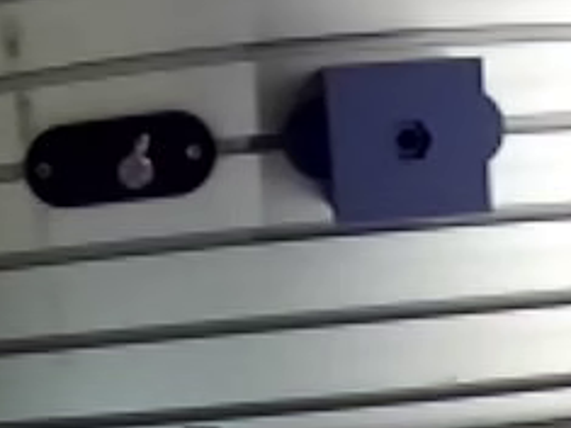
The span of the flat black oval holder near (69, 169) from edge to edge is 2 inches.
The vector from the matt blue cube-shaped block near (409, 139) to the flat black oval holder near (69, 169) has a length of 7 inches.
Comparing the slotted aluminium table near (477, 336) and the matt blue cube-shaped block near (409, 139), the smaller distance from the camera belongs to the matt blue cube-shaped block.
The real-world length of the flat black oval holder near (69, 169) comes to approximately 4 inches.
